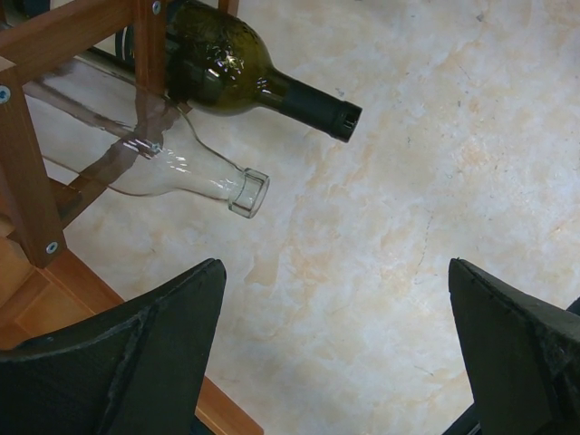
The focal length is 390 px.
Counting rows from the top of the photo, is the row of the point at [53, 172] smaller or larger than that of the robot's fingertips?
Smaller.

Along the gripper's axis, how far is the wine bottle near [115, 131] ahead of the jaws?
100 mm.

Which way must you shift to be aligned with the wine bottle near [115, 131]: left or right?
Left.

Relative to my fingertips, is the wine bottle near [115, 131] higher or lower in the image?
Higher.

